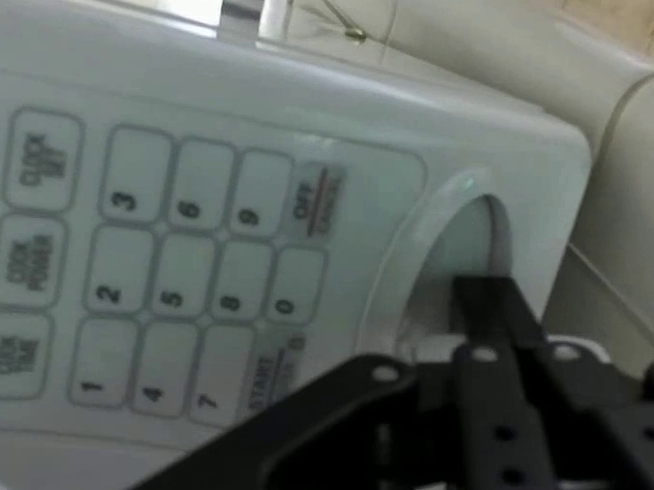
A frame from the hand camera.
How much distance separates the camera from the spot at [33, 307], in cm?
About 13.1 centimeters.
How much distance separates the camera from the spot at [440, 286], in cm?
About 16.6 centimeters.
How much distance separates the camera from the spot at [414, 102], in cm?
About 15.3 centimeters.
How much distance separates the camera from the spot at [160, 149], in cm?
About 13.2 centimeters.
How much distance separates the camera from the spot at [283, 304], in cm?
About 15.0 centimeters.
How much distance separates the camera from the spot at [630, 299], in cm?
About 17.9 centimeters.
